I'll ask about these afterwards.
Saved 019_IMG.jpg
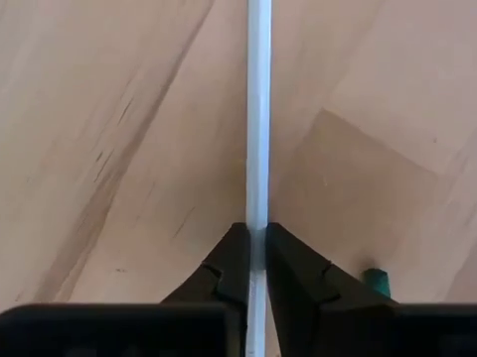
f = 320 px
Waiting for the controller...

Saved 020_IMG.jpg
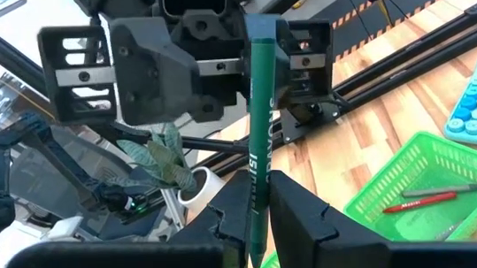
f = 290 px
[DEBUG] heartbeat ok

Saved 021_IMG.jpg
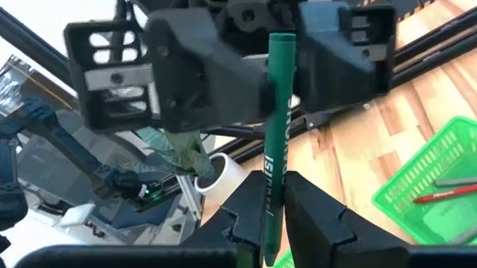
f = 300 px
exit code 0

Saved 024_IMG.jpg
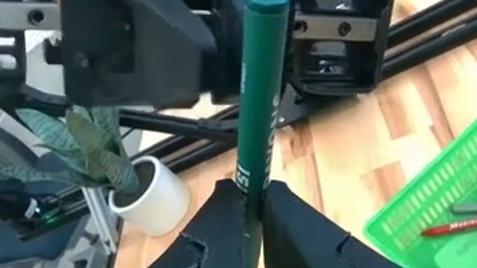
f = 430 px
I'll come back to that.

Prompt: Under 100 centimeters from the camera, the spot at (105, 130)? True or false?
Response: true

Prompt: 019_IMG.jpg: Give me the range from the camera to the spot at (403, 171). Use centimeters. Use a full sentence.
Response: The spot at (403, 171) appears at a camera distance of 10.7 centimeters.

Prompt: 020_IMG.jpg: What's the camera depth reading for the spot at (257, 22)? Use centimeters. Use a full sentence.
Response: The camera is separated from the spot at (257, 22) by 16.7 centimeters.

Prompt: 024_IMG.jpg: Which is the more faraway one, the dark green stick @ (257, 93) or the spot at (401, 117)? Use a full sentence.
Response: Of the dark green stick @ (257, 93) and the spot at (401, 117), the more remote from the camera is the spot at (401, 117).

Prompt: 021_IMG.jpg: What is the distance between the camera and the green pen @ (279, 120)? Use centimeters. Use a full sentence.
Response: The distance between the lens and the green pen @ (279, 120) is 9.2 centimeters.

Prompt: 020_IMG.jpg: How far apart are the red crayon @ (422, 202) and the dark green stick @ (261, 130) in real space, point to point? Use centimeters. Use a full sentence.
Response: The distance from the red crayon @ (422, 202) to the dark green stick @ (261, 130) is 37.2 centimeters.

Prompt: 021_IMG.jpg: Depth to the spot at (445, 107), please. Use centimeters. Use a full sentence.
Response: The spot at (445, 107) sits 43.8 centimeters from the camera.

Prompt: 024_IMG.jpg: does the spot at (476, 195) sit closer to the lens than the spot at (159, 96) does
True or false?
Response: false

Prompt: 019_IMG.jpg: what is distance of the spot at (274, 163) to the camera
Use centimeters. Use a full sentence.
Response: The range from the camera to the spot at (274, 163) is 10.7 centimeters.

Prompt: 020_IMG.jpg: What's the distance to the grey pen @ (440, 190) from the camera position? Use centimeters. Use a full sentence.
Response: The grey pen @ (440, 190) is at a depth of 36.9 centimeters.

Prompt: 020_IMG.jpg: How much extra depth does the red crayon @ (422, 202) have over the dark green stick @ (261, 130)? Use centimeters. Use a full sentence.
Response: Seen from the camera, the red crayon @ (422, 202) lies further off than the dark green stick @ (261, 130) by about 27.7 centimeters.

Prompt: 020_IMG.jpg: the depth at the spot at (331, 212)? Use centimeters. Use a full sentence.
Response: The distance from the camera to the spot at (331, 212) is 7.1 centimeters.

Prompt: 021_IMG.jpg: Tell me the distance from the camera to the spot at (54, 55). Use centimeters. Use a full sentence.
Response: The estimated depth of the spot at (54, 55) from the camera is 53.9 centimeters.

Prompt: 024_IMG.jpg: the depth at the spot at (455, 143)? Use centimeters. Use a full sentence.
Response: The spot at (455, 143) has a depth from the camera of 39.2 centimeters.

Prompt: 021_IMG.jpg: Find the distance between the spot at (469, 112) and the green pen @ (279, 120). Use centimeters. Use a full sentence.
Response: The direct distance between the spot at (469, 112) and the green pen @ (279, 120) works out to 44.8 centimeters.

